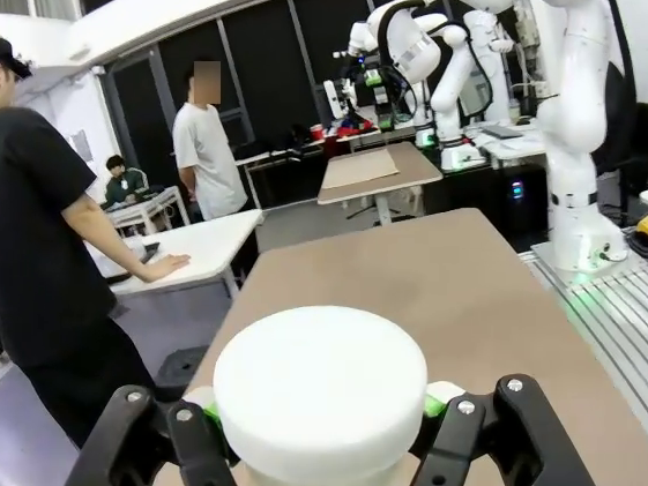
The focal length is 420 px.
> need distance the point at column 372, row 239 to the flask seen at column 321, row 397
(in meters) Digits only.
0.94
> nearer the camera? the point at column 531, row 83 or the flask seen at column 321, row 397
flask seen at column 321, row 397
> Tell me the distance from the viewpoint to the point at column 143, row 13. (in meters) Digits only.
4.11
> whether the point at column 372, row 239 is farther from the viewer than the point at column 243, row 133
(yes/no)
no
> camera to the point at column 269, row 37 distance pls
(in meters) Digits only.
4.54
